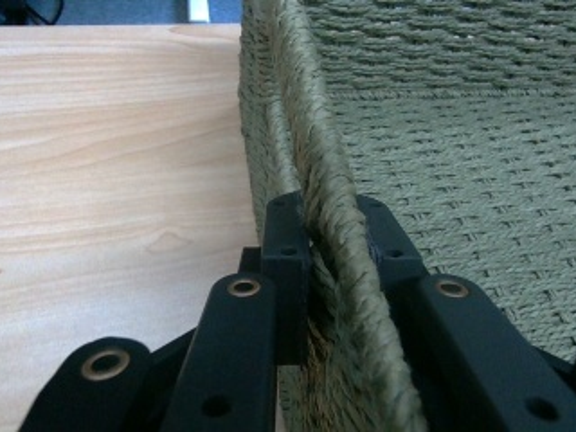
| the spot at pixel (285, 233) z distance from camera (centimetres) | 9 |
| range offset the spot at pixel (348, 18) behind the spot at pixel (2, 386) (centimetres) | 7 |
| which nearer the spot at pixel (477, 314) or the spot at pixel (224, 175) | spot at pixel (477, 314) |
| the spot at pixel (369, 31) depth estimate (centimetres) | 22 |
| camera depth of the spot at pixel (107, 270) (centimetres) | 18 |
